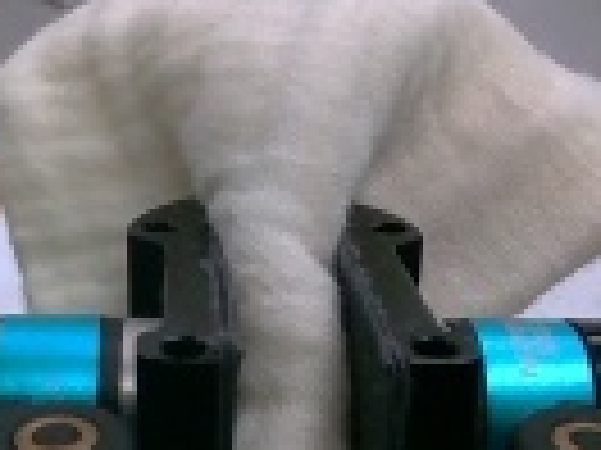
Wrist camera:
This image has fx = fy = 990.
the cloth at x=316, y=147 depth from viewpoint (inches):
5
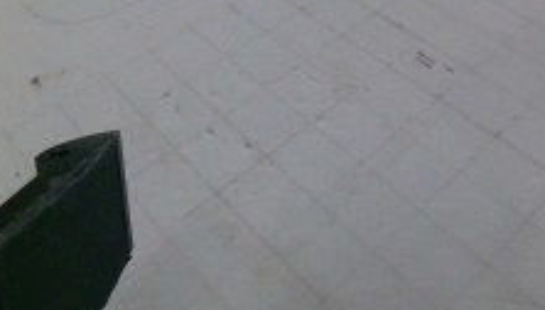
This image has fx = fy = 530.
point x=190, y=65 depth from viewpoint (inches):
8
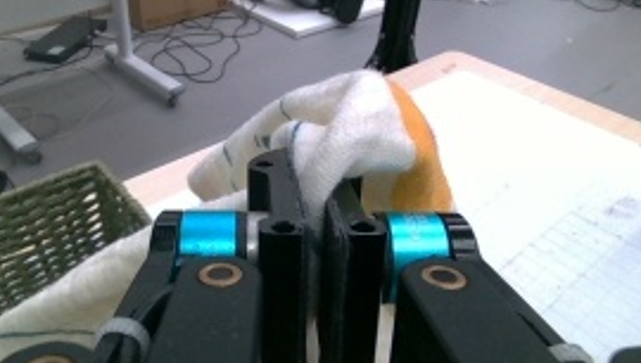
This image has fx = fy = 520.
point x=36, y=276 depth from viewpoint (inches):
14
